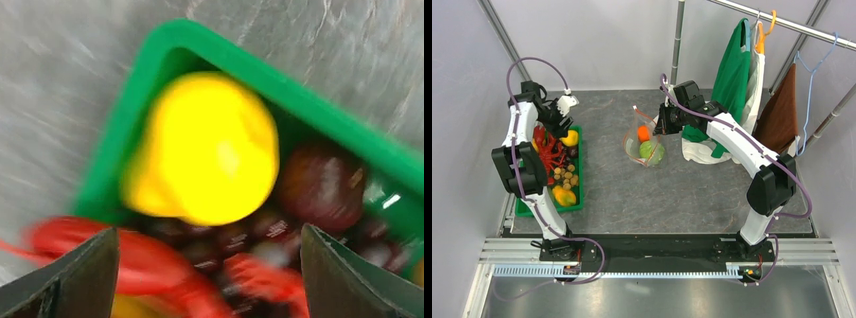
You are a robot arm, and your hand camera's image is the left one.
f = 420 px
> how far from the green tray seen at (187, 36) are the gripper tips right now
Use a full sentence.
The green tray seen at (187, 36) sits 3.5 in from the gripper's fingertips.
> Fingertips to the yellow fruit seen at (208, 145), what's the distance? Use a full sentence.
Measured from the fingertips, the yellow fruit seen at (208, 145) is 2.0 in away.
